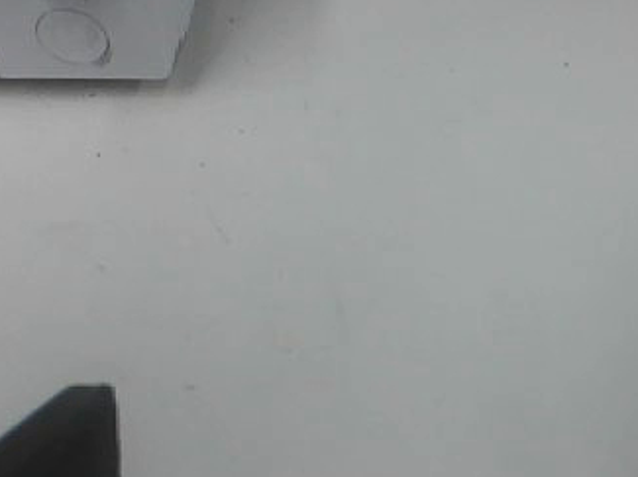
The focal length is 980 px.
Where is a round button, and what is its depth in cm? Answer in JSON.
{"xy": [73, 38], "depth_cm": 51.1}
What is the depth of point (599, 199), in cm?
50.1
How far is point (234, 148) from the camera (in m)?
0.524
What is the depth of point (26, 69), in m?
0.529
